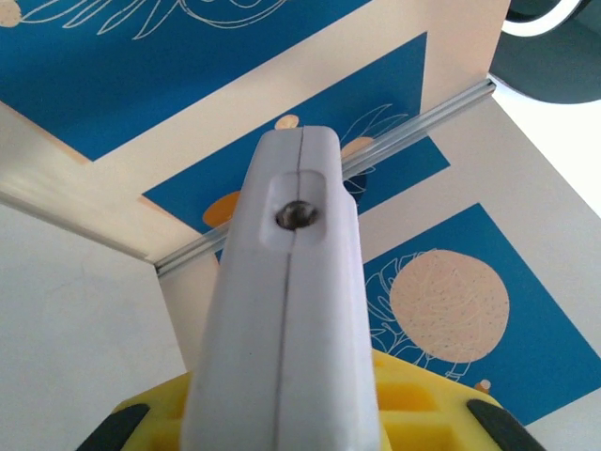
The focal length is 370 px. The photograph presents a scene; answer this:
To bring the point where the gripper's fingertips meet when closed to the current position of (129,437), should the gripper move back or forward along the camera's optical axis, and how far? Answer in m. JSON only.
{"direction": "back", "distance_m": 0.039}

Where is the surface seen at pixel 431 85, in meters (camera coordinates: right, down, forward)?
(0.296, -0.317, 0.833)

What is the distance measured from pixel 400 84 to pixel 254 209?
809 mm

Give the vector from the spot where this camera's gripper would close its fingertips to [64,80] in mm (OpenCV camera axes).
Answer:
(-303, -219, 371)

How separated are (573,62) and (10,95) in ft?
10.534

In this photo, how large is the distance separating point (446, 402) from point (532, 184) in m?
0.920

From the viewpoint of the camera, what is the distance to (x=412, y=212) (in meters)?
0.874

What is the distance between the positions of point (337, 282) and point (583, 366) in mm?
867

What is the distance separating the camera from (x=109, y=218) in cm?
71.7

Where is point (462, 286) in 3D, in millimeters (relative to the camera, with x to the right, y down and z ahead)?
(347, 131, 790)

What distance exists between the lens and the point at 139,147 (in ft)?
1.993

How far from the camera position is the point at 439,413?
62 millimetres

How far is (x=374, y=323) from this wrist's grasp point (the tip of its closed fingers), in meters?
0.756

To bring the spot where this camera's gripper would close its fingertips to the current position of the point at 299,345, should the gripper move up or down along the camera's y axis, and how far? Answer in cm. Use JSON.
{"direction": "up", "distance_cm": 2.1}

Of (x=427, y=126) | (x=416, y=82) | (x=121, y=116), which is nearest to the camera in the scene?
(x=121, y=116)

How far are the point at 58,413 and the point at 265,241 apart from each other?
0.548 meters

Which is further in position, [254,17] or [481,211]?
[481,211]

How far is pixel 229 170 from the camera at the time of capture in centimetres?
76.7

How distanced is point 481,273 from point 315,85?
523 millimetres

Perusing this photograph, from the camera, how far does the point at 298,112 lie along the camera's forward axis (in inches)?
28.07

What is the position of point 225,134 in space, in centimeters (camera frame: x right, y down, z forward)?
(-13.8, -16.5, 67.4)

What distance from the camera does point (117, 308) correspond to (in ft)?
2.207

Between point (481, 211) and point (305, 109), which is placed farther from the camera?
point (481, 211)

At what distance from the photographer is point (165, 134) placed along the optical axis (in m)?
0.611

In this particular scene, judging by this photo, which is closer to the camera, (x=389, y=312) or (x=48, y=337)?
(x=48, y=337)

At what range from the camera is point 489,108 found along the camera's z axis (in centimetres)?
91.5

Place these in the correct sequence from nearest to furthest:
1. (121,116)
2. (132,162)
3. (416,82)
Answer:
(121,116) < (132,162) < (416,82)
